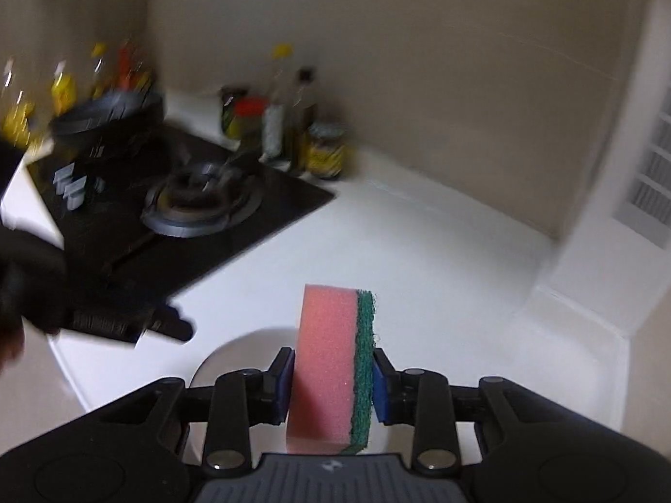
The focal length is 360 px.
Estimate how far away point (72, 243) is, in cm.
45.5
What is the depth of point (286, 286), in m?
0.43
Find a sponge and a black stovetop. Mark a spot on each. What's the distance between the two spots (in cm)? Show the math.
Sponge: pixel (329, 420), depth ~ 11.2 cm
Black stovetop: pixel (105, 234), depth ~ 47.2 cm
Difference across the image ~ 35.7 cm
Depth difference = 47.2 - 11.2 = 36.0 cm
Total distance = sqrt(difference across the image**2 + depth difference**2) = sqrt(35.7**2 + 36.0**2) = 50.7 cm
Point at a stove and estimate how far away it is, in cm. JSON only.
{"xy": [154, 219], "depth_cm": 49.1}
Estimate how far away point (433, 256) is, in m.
0.49
